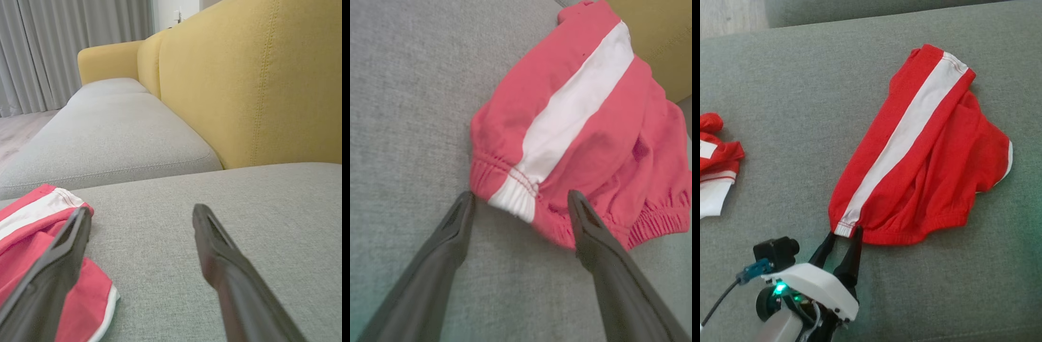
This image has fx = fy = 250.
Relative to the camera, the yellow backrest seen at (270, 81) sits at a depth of 51.1 centimetres.
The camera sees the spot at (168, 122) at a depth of 81.8 centimetres.
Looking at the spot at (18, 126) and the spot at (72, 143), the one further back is the spot at (18, 126).
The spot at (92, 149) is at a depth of 61.6 centimetres.
